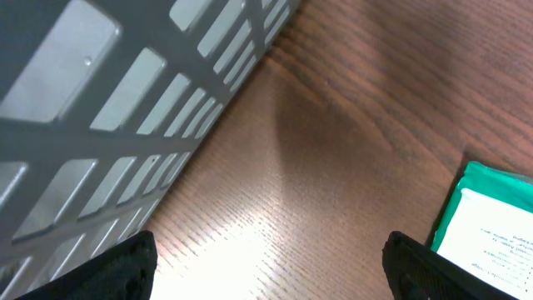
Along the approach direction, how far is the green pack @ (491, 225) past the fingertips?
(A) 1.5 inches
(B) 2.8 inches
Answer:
(B) 2.8 inches
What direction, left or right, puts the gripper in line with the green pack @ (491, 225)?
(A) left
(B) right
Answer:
(B) right
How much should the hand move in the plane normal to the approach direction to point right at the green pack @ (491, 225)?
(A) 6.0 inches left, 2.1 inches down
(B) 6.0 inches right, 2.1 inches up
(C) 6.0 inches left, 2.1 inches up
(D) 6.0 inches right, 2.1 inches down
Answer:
(D) 6.0 inches right, 2.1 inches down
